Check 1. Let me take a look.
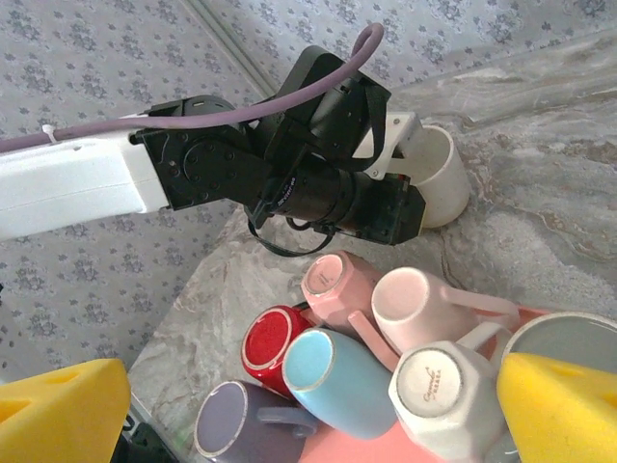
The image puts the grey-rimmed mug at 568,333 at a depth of 21.1 centimeters.
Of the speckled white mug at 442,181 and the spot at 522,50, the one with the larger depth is the spot at 522,50.
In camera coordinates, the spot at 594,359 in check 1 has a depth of 19.8 centimeters.
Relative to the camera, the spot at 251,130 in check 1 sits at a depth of 27.9 centimeters.
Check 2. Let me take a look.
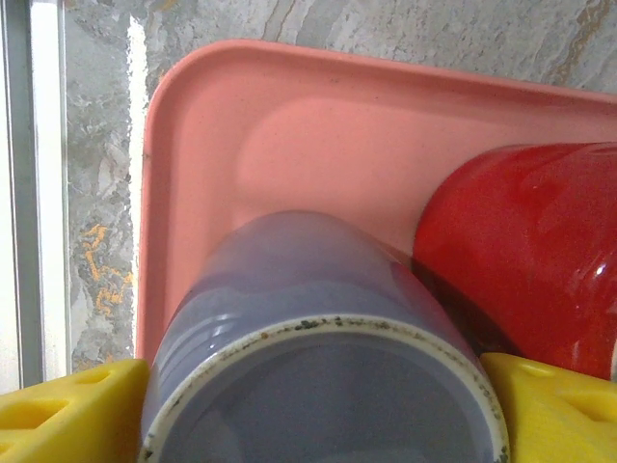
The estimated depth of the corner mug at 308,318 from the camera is 6.2 centimeters.
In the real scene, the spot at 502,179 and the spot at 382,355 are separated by 8.0 centimeters, point to point.
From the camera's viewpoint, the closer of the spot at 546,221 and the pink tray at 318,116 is the spot at 546,221.
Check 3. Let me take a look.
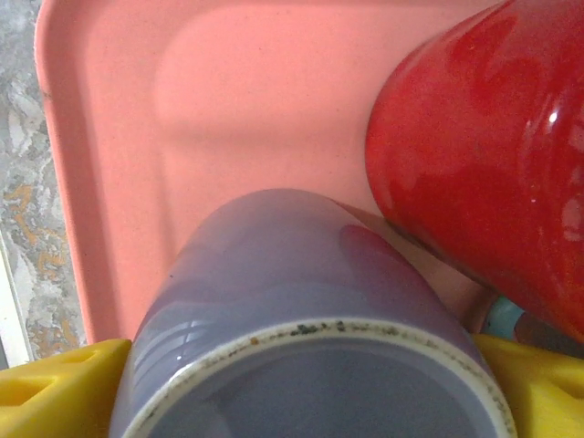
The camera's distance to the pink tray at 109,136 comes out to 12.2 centimeters.
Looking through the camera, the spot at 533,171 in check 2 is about 10.8 centimeters away.
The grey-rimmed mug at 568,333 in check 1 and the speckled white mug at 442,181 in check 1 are 21.8 centimeters apart.
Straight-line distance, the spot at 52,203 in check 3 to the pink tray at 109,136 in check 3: 3.4 centimeters.
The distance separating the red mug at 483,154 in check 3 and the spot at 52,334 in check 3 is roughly 16.0 centimeters.
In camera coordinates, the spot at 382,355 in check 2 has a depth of 6.4 centimeters.
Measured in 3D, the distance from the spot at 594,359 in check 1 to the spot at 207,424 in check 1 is 33.7 centimeters.
